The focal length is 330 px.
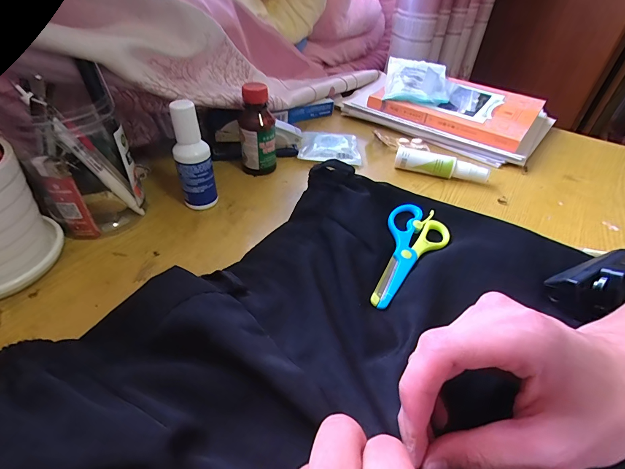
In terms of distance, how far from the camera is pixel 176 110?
0.296 metres

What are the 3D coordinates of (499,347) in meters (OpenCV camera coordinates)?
(0.082, 0.049, 0.146)

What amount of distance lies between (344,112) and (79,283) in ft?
1.463

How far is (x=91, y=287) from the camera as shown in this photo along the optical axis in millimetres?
276

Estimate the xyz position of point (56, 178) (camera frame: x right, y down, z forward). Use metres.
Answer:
(-0.208, -0.046, 0.271)

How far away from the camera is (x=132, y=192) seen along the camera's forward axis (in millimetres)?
327

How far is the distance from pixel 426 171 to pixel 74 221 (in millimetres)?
388

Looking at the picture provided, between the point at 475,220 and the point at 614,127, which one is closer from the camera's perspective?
the point at 475,220

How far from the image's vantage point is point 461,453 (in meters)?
0.160

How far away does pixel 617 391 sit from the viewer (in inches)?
5.99

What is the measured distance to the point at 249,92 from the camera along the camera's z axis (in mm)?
357

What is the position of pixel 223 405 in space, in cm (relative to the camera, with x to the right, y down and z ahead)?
(-5.4, 10.3, 20.2)

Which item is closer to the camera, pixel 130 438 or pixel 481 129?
pixel 130 438

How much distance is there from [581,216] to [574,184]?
80mm

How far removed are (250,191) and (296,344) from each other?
217mm

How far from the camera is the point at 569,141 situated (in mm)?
538

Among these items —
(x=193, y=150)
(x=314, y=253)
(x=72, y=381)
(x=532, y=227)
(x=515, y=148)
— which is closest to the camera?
(x=72, y=381)

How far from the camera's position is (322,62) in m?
0.787

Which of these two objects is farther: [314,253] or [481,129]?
[481,129]

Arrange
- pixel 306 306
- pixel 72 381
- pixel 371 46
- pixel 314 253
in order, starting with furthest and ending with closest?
pixel 371 46
pixel 314 253
pixel 306 306
pixel 72 381

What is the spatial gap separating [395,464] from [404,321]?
0.450 feet

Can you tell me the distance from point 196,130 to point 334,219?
15.6 cm

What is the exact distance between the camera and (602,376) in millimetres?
151
